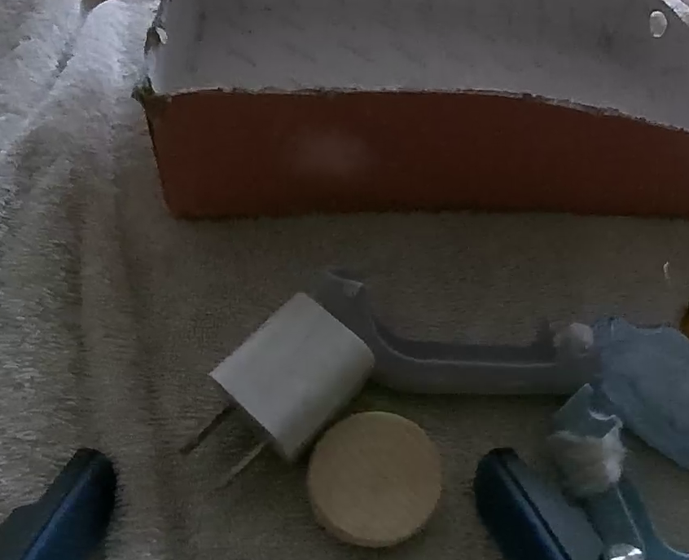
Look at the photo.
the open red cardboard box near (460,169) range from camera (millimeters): 158
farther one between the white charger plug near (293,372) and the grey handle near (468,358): grey handle
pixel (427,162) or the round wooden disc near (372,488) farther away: pixel (427,162)
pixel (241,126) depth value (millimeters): 135
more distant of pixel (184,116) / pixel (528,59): pixel (528,59)
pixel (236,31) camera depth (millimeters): 237
